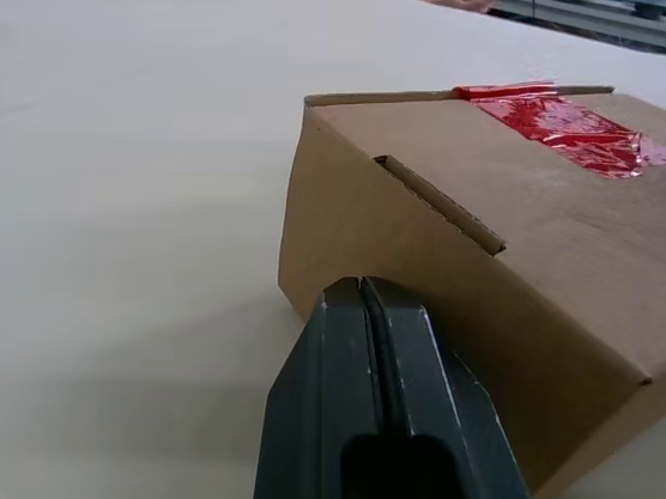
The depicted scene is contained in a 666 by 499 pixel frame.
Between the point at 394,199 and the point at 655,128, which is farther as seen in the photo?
the point at 655,128

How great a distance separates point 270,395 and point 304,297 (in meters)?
0.061

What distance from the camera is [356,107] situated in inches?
4.69

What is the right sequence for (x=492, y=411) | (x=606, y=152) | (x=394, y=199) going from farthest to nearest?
(x=606, y=152), (x=394, y=199), (x=492, y=411)

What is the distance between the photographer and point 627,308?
7.2cm

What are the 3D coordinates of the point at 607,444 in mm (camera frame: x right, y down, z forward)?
(49, 35, 82)

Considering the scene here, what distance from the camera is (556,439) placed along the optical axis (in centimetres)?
7.2

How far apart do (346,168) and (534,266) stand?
1.76 inches

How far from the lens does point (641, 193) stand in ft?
0.369

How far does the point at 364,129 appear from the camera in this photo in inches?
4.22

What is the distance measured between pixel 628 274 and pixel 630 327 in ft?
0.052

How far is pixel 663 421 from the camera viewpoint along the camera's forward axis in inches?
4.87

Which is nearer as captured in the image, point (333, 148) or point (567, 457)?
point (567, 457)

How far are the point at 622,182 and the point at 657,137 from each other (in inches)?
1.94

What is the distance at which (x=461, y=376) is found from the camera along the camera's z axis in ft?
0.225

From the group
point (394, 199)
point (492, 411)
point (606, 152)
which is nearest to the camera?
point (492, 411)

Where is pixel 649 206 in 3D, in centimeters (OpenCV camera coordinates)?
(7.2, -1.0, 10.8)

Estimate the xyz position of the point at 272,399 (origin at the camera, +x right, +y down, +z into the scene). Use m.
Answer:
(-0.009, 0.021, 0.067)

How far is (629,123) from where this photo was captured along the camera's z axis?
153 millimetres

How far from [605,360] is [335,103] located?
84mm

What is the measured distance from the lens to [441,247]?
84 millimetres
